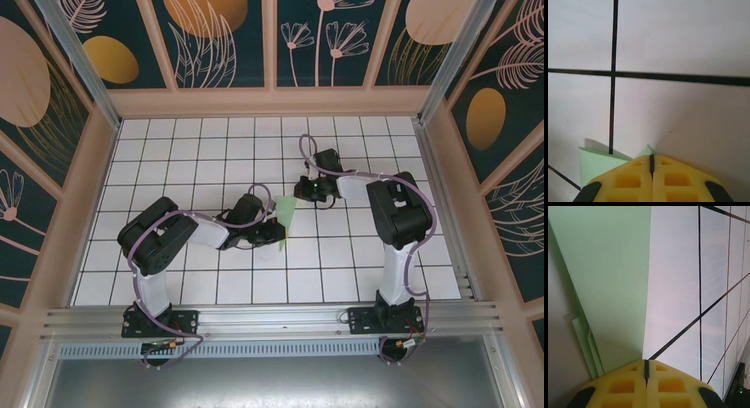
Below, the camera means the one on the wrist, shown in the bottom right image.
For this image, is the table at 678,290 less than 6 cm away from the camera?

no

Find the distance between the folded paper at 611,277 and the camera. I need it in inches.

3.0

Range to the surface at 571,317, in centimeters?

6.3

